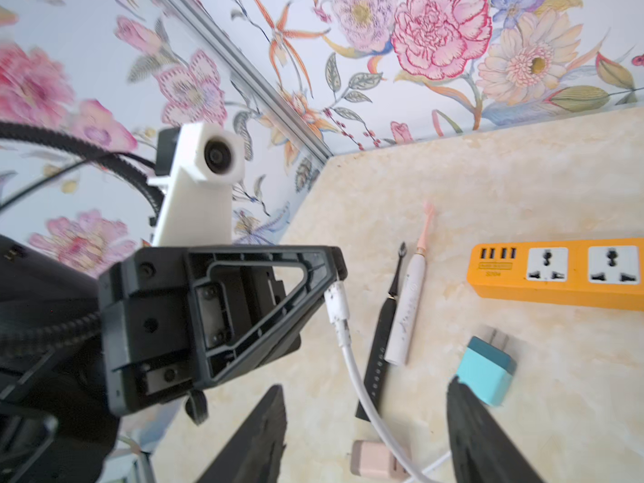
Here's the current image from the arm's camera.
| hand lateral shift for the orange power strip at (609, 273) | right 8.0 in |
| the teal adapter distance (gripper tips) | 8.7 in |
| axial distance tip to the orange power strip | 6.1 in |
| tool tip to the black toothbrush along axis | 7.4 in |
| the black toothbrush side-to-side offset from the gripper axis | right 0.3 in |
